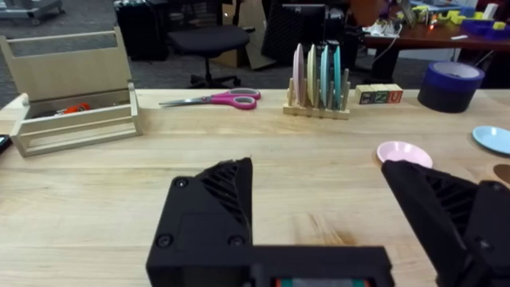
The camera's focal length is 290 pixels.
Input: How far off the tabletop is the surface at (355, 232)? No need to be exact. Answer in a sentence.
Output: It's 0 centimetres up.
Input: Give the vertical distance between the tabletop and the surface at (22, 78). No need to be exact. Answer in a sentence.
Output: It's 8 centimetres up.
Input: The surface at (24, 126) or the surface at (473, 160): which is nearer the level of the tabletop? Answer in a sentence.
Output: It's the surface at (473, 160).
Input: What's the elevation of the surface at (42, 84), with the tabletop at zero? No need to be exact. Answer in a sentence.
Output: Its height is 7 centimetres.
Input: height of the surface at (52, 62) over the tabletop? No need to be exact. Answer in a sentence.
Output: It's 10 centimetres up.
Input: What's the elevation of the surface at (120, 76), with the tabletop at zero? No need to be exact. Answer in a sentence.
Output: Its height is 6 centimetres.
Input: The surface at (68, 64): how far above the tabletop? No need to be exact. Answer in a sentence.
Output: Its height is 10 centimetres.
